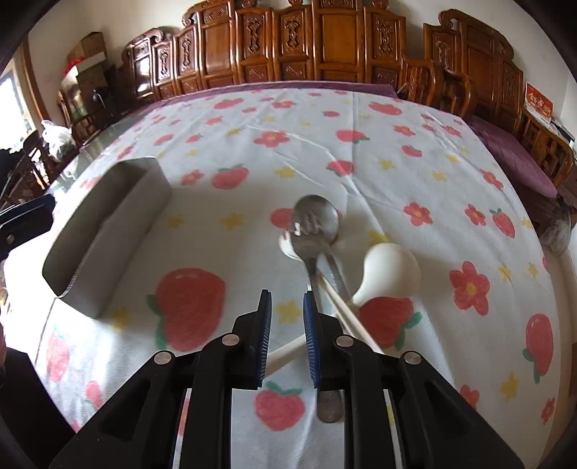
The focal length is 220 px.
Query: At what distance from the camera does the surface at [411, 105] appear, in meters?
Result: 0.419
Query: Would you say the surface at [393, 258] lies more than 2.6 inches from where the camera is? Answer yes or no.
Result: yes
